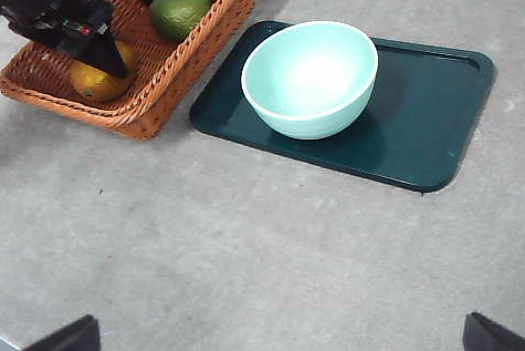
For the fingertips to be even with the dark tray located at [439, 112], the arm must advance 35 cm.
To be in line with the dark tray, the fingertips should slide 14 cm to the right.
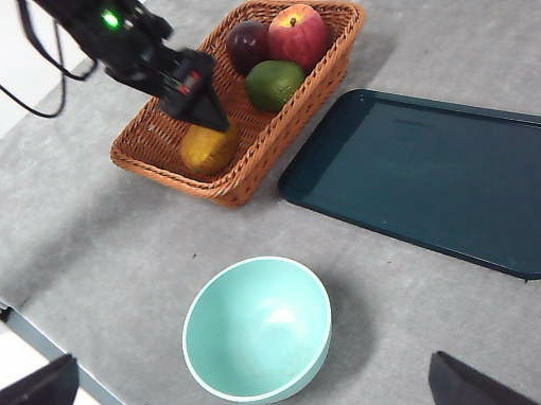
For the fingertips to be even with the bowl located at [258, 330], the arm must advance 26 cm.
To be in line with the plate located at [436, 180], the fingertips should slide 17 cm to the right.
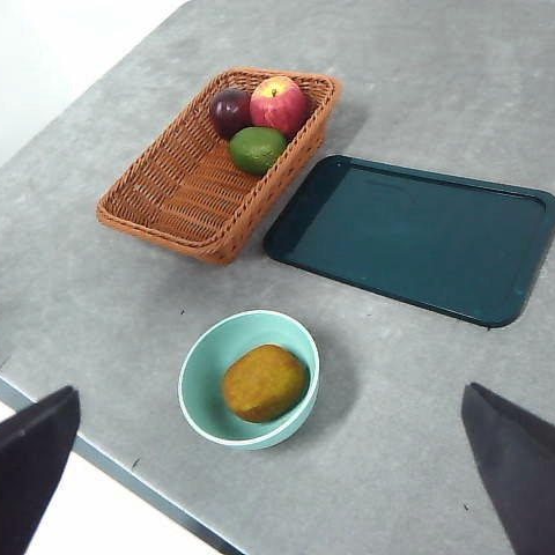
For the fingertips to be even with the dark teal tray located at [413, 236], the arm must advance 40 cm.
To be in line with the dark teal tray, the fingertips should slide 14 cm to the right.
